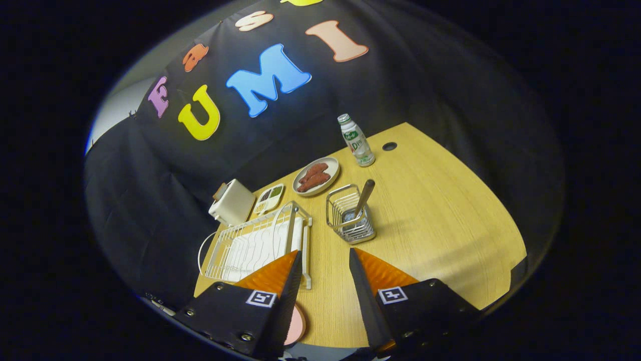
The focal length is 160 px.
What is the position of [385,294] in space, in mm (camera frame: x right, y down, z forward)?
(31, 64, 63)

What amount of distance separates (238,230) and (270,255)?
31.0 cm

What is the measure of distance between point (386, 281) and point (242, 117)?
81.5cm

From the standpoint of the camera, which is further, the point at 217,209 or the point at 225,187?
the point at 225,187

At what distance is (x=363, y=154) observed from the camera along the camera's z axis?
469 mm

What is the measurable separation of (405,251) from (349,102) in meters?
0.64

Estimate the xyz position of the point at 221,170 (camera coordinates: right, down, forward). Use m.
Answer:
(-0.591, -0.107, 0.799)

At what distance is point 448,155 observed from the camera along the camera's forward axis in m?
0.33

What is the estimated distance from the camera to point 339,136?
2.256 ft

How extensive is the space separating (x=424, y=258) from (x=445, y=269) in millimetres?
47

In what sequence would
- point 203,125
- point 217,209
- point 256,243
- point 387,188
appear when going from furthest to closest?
1. point 203,125
2. point 217,209
3. point 256,243
4. point 387,188

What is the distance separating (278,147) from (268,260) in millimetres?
560

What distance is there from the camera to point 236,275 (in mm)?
404

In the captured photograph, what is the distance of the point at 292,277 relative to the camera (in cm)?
9.5

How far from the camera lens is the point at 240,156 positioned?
2.465 ft

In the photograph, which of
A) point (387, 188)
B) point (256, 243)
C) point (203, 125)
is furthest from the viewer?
point (203, 125)

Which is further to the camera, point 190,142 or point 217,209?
point 190,142

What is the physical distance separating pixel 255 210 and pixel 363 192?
577 mm

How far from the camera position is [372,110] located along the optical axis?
1.981ft

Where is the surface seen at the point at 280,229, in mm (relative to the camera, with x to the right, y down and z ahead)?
(-135, 148, 469)

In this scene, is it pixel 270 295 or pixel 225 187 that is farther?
pixel 225 187

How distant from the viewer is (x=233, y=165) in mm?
781

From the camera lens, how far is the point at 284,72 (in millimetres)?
506
